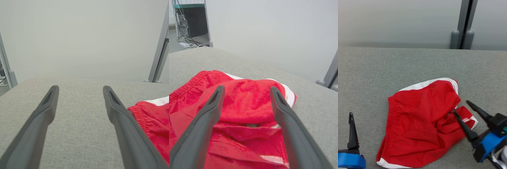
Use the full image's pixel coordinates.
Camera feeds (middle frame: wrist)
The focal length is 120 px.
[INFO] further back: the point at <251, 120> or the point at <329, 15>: The point at <329, 15>.
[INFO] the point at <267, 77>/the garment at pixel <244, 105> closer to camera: The garment at pixel <244, 105>.
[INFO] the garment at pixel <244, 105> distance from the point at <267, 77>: 18.7 centimetres.
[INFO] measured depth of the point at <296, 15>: 56.1 centimetres.
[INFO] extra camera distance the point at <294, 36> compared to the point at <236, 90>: 40.1 centimetres.
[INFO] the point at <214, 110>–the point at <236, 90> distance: 12.8 centimetres.
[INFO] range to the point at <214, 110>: 8.1 centimetres.
